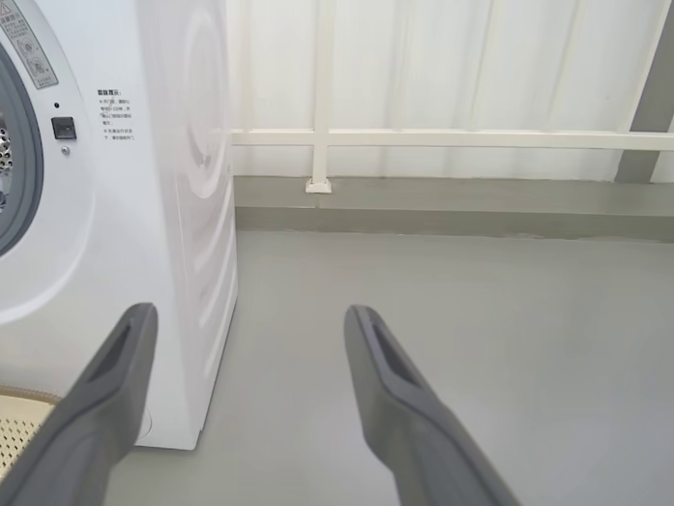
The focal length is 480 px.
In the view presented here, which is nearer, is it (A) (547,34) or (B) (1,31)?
(B) (1,31)

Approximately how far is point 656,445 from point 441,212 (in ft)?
2.463

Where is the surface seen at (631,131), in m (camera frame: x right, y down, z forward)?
(0.811, -0.340, 1.526)

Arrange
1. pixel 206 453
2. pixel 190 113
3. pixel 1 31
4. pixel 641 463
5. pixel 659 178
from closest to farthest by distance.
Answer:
pixel 1 31
pixel 190 113
pixel 206 453
pixel 641 463
pixel 659 178

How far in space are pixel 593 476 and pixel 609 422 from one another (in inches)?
5.15

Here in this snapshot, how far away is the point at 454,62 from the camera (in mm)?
1432

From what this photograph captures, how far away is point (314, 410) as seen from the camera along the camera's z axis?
77.8cm

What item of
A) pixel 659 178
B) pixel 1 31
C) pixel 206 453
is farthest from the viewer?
pixel 659 178

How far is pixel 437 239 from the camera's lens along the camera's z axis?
4.592 feet

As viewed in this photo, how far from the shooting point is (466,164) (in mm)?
1612

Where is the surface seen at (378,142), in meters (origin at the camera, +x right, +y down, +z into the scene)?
(0.108, -0.322, 1.462)

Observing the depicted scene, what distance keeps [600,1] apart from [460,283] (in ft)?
2.773

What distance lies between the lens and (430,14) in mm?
1374

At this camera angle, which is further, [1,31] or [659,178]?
[659,178]

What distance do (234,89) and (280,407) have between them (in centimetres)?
100.6

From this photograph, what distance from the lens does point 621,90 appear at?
1.495m

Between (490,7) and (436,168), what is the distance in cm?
45.6

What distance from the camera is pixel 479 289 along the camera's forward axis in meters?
1.169

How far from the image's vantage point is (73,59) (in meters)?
0.397

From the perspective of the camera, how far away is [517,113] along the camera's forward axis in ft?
4.947

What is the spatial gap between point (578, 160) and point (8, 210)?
160.8cm

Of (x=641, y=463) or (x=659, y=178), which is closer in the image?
(x=641, y=463)

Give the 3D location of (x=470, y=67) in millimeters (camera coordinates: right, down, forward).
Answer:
(356, -515, 1444)
